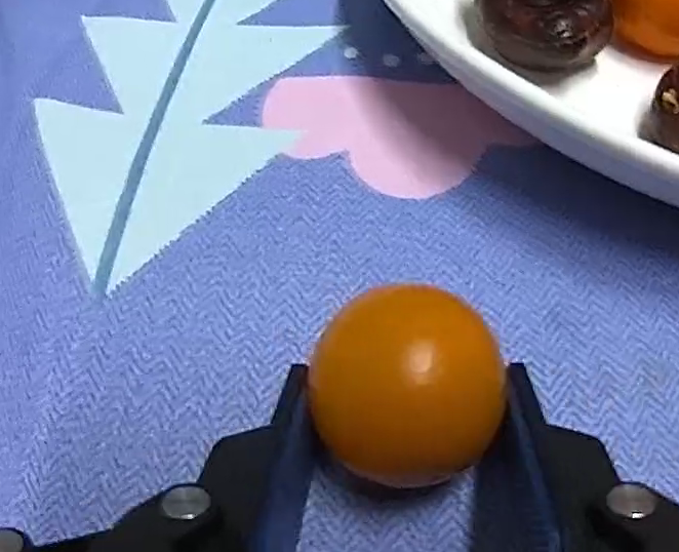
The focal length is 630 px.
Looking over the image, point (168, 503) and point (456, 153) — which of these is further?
point (456, 153)

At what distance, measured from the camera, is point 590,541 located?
0.239ft

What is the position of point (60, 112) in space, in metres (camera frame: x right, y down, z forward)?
(-0.090, -0.050, 0.182)

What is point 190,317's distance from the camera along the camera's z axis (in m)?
0.14

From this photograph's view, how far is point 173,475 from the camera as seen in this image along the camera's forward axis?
122mm

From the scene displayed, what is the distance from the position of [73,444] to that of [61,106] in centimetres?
11.2

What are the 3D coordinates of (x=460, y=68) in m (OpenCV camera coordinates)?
(0.028, -0.048, 0.139)

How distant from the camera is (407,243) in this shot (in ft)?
0.50

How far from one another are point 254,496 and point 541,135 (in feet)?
0.34

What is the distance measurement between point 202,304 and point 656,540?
0.11 meters

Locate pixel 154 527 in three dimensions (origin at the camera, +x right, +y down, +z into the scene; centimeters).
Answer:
(-2.5, 3.4, 7.8)

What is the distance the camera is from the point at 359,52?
0.642ft

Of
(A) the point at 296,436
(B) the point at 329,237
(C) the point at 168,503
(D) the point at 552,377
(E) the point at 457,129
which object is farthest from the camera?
(E) the point at 457,129

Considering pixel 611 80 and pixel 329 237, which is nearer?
pixel 329 237

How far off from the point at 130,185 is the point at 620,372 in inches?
5.24

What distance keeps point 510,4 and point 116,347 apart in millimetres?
139

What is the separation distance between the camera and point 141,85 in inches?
7.44

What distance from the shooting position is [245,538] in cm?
7.9

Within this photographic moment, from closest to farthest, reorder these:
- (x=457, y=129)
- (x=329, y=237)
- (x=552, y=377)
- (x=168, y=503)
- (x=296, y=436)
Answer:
(x=168, y=503)
(x=296, y=436)
(x=552, y=377)
(x=329, y=237)
(x=457, y=129)

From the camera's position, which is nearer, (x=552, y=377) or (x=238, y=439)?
(x=238, y=439)

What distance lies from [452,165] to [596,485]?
10.3 cm

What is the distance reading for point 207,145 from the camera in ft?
0.57

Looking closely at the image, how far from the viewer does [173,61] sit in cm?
19.6
